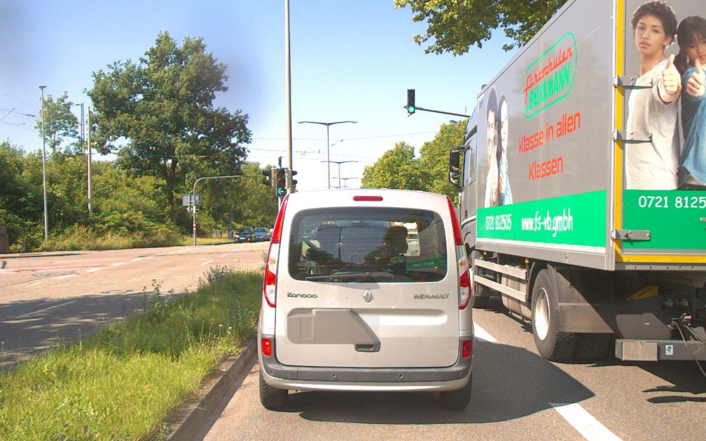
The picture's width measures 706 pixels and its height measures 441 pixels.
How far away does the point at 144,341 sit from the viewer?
676 cm

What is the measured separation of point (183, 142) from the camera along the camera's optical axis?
70.1m

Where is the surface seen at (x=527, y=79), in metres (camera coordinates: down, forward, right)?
(-1.73, 8.56, 2.24)

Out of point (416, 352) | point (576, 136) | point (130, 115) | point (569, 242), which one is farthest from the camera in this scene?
point (130, 115)

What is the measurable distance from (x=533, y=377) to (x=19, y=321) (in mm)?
9096

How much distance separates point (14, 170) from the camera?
45.9 meters

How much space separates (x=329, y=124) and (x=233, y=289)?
48163 millimetres

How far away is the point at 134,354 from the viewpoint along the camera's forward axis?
6442 millimetres

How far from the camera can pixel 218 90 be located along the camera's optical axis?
71.9 metres

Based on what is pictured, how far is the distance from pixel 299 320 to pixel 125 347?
8.09 ft

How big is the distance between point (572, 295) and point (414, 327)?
284cm

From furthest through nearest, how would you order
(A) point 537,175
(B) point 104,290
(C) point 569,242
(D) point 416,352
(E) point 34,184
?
(E) point 34,184 > (B) point 104,290 > (A) point 537,175 > (C) point 569,242 > (D) point 416,352

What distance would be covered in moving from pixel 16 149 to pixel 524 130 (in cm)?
5424

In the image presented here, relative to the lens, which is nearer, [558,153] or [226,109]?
[558,153]

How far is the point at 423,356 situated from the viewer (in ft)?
16.3

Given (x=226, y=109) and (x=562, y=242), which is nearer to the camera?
(x=562, y=242)

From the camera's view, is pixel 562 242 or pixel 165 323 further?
pixel 165 323

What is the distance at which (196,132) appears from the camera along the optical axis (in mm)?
75964

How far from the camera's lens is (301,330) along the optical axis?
4.90 meters

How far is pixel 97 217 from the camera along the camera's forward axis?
4819cm

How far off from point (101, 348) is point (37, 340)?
10.9 feet

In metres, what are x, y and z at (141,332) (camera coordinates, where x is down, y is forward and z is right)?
(1.19, 7.39, -2.36)

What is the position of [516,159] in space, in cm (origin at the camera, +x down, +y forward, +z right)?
(-79, 902, 223)
